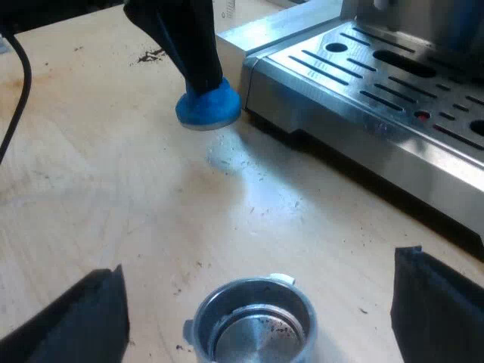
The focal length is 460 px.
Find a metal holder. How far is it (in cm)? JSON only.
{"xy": [253, 321], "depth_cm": 25.2}
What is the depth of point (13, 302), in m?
0.284
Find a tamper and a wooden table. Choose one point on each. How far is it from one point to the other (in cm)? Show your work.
Tamper: at (209, 106), depth: about 33.5 cm
Wooden table: at (91, 189), depth: about 35.9 cm
Offset across the image: about 11.1 cm
Depth offset = 35.9 - 33.5 = 2.4 cm
Straight-line distance = sqrt(offset across the image^2 + depth offset^2) = sqrt(11.1^2 + 2.4^2) = 11.4 cm
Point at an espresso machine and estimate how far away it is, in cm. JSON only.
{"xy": [355, 98], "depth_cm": 33.3}
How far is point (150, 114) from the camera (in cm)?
43.6
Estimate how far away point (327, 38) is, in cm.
40.7
